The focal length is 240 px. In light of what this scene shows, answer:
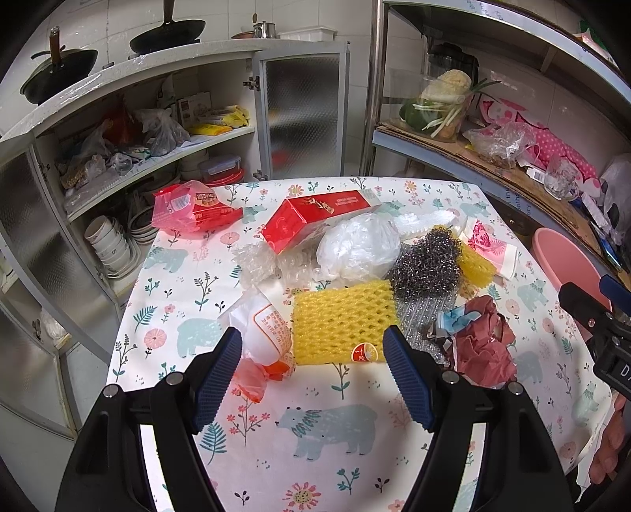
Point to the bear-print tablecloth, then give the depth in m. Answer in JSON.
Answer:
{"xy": [323, 429], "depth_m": 0.134}

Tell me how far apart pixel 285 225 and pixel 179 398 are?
0.421 ft

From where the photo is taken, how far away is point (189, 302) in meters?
0.20

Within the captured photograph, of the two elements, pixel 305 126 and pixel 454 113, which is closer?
pixel 454 113

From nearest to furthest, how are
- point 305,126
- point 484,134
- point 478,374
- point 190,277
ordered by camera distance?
point 478,374 → point 190,277 → point 484,134 → point 305,126

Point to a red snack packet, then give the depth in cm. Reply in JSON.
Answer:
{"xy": [189, 209], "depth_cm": 23.2}

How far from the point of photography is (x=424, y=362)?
84 mm

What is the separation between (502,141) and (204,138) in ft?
3.11

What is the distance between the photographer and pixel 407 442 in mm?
123

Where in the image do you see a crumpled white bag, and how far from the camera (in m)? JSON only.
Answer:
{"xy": [357, 244], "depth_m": 0.187}

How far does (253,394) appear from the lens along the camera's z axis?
0.405ft

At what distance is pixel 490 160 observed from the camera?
394 millimetres

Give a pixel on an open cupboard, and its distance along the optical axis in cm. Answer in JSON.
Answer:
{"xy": [130, 158], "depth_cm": 61.8}

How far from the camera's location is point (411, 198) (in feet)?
1.08

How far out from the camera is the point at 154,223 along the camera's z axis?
25.8 centimetres

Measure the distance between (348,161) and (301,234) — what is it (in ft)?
1.87

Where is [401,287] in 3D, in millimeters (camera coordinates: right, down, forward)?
(73, 17, 192)

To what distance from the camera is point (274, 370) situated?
0.449 feet

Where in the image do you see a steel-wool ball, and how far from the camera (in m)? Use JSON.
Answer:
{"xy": [428, 262], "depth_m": 0.172}

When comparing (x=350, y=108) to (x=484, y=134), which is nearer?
(x=484, y=134)

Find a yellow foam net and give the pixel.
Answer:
[339, 321]

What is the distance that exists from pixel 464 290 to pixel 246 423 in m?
0.23

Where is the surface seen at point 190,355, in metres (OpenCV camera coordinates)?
(-0.098, 0.070, 0.166)
